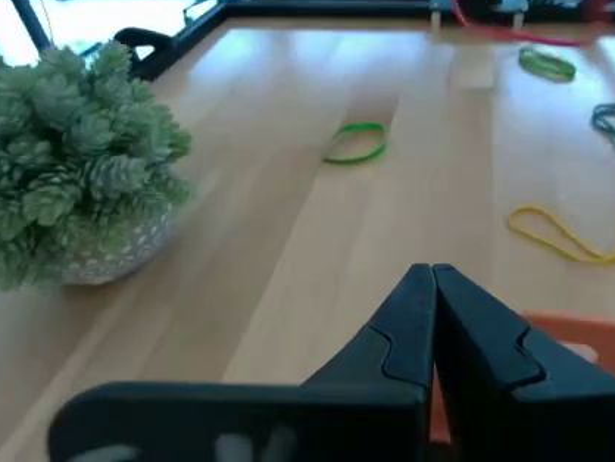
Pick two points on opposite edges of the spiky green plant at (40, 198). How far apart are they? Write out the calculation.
Physical size: about 12.1 cm
Opposite edges: (38, 282), (46, 51)
Size in pixels = sqrt((46 - 38)^2 + (282 - 51)^2) = 231 px
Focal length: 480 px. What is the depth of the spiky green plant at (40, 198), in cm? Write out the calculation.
Depth = focal length * physical size / size in pixels = 480 * 12.1 / 231 = 25.1 cm
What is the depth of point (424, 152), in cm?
40.9
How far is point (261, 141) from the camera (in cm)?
43.4
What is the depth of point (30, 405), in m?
0.25
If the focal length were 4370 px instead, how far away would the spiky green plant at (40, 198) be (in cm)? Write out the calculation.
Depth = focal length * physical size / size in pixels = 4370 * 12.1 / 231 = 228.9 cm
